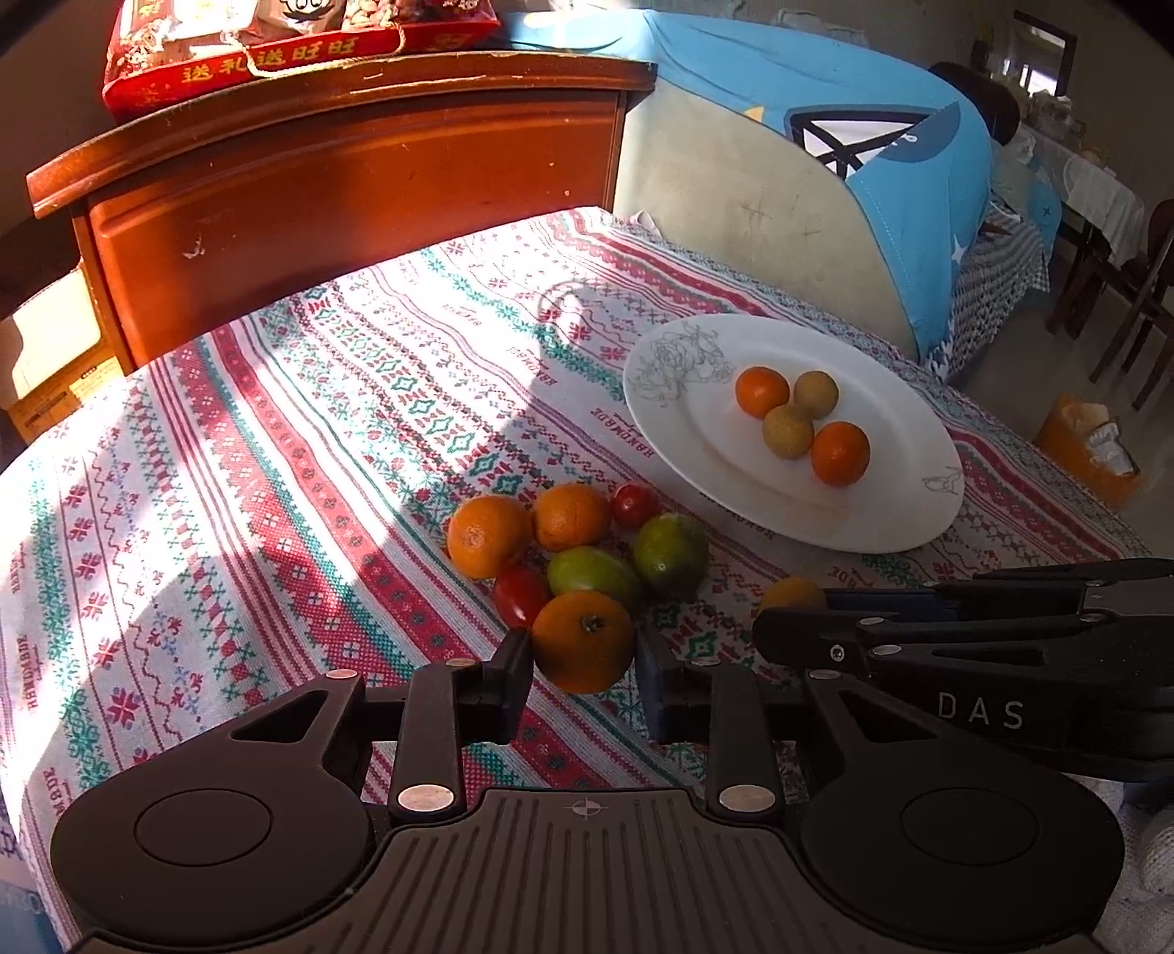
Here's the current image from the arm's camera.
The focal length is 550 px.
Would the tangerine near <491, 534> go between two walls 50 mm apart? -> Yes.
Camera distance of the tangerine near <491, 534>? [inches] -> 7.4 in.
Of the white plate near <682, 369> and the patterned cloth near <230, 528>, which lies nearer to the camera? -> The patterned cloth.
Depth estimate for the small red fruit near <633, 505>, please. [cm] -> 20.9 cm.
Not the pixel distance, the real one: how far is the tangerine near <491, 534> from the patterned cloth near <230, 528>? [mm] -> 121 mm.
